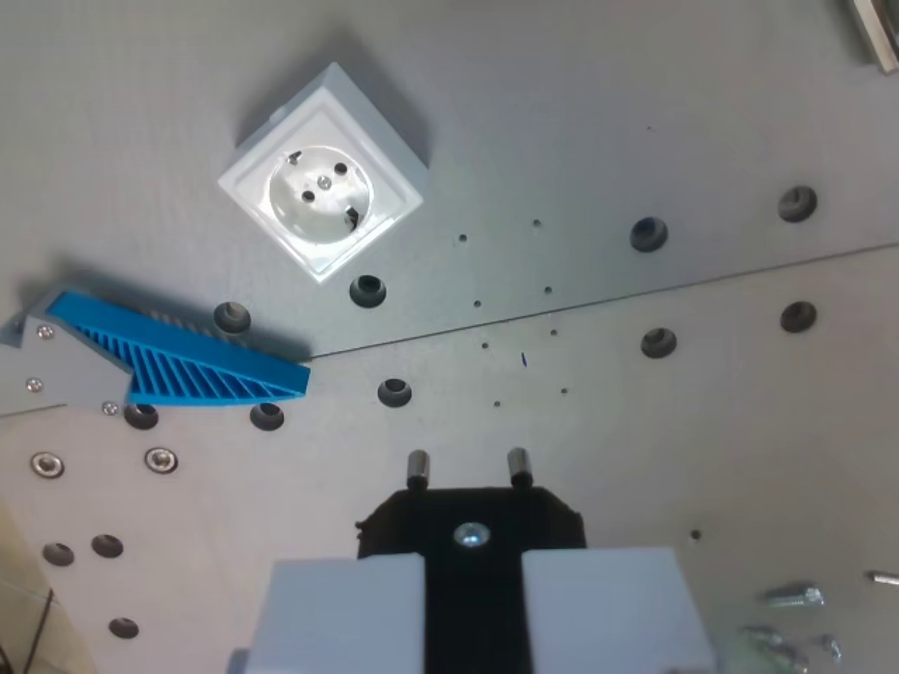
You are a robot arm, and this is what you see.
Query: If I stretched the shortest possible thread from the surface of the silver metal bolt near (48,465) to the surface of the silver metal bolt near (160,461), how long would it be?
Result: ~4.4 cm.
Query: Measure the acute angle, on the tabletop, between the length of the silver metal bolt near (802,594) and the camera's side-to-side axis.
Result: ~2°.
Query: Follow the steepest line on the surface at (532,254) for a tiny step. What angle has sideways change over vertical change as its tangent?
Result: ~90°.
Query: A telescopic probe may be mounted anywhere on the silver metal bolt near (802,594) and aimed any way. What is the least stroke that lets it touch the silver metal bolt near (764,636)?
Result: ~2.0 cm.
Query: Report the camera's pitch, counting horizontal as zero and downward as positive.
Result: ~61°.
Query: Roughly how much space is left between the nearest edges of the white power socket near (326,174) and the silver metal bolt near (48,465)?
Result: ~20.1 cm.
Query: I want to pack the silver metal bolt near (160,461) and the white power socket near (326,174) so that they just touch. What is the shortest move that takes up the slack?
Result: ~15.9 cm.
